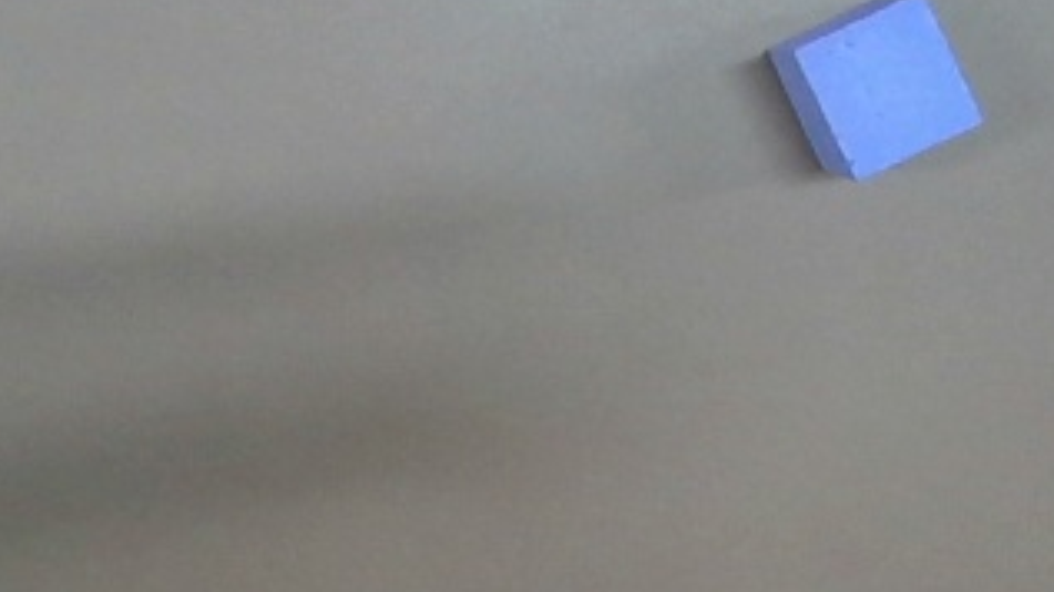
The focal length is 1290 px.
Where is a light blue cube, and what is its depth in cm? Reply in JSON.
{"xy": [879, 88], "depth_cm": 52.9}
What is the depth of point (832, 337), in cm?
60.8
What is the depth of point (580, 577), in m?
0.626
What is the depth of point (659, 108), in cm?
59.1
